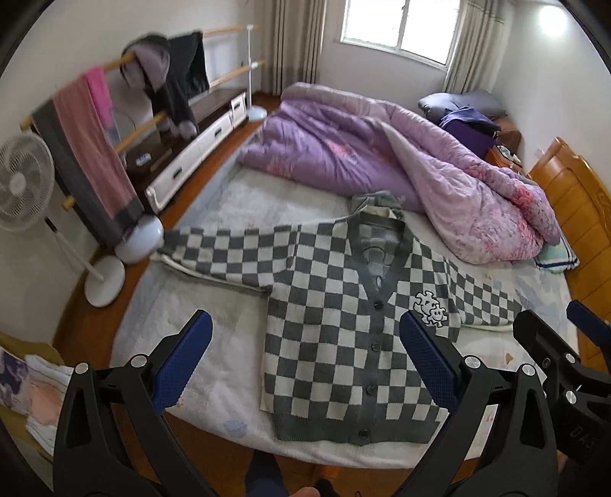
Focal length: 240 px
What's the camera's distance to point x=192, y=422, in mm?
Approximately 406 mm.
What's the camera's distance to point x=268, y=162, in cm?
I'd say 87.8 cm.
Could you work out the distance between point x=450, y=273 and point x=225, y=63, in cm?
The distance is about 244.9 cm.
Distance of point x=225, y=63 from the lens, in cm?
About 166.2 cm.
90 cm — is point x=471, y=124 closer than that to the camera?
no
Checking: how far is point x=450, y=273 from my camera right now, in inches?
Roughly 26.3 in.
